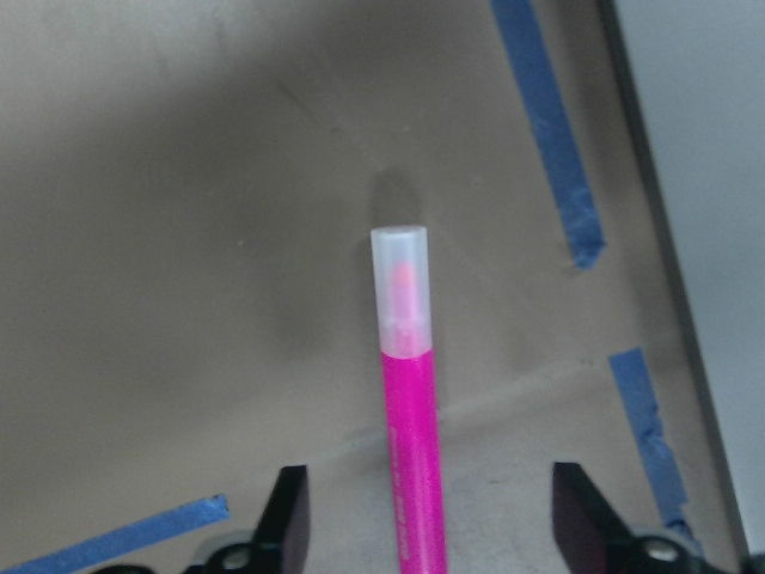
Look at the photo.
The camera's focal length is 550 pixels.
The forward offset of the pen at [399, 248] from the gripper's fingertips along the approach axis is 6 mm.
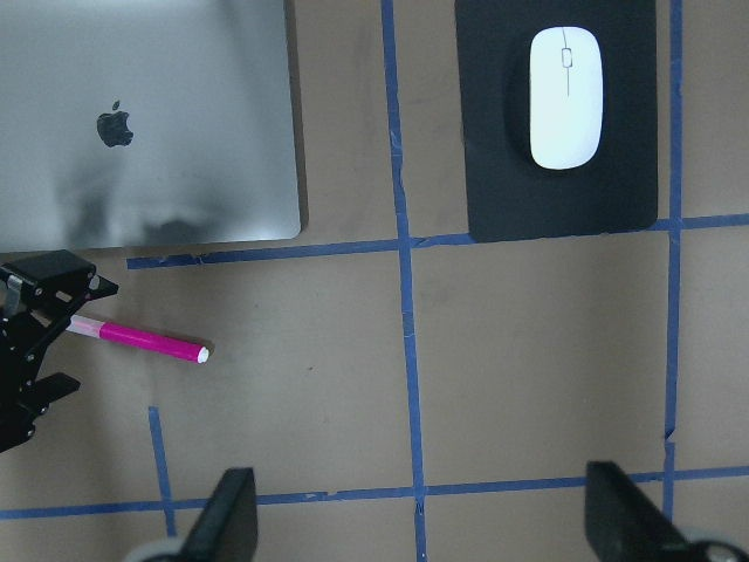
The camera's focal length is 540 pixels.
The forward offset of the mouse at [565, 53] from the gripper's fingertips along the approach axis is 299 mm.
